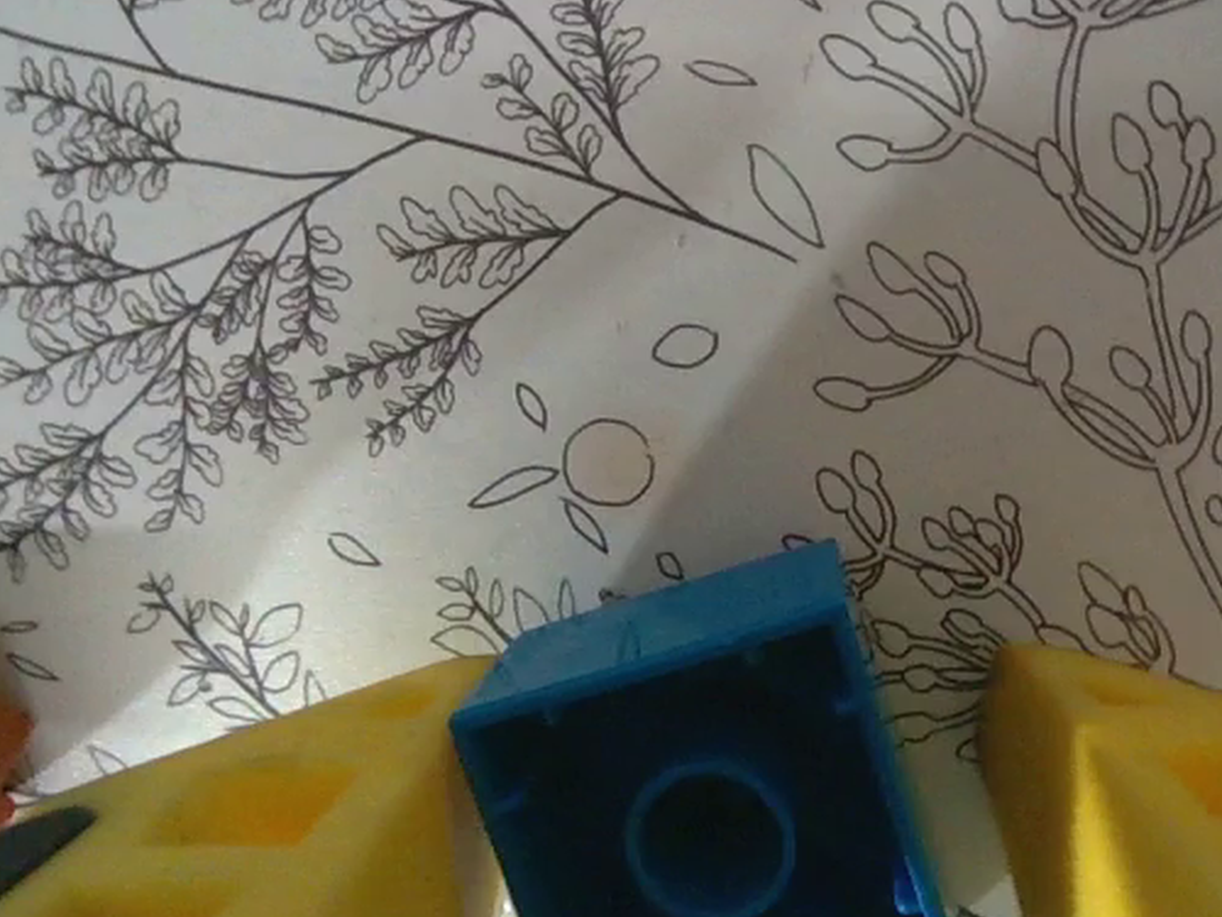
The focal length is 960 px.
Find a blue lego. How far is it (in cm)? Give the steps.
Pixel: (675, 751)
Edges: (495, 845), (886, 729)
Size in pixels = √((886 − 495)² + (845 − 729)²) = 408 px
Physical size ≈ 3.3 cm
Distance from the camera = focal length × physical size / size in pixels = 960 × 3.3 / 408 = 7.8 cm
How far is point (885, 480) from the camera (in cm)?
9.3
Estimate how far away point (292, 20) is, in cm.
9.4
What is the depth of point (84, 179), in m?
0.10
